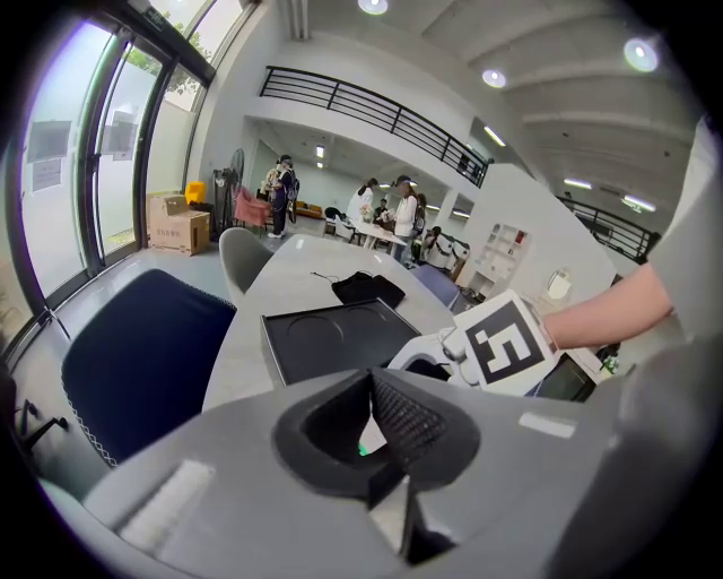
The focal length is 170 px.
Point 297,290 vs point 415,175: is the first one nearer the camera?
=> Yes
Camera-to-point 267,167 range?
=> Approx. 3.69 meters
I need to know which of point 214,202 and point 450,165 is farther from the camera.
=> Point 450,165
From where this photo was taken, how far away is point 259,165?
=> Approx. 3.36 meters
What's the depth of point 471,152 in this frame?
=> Approx. 3.10 meters
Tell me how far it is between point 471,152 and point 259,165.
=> Approx. 5.28 meters
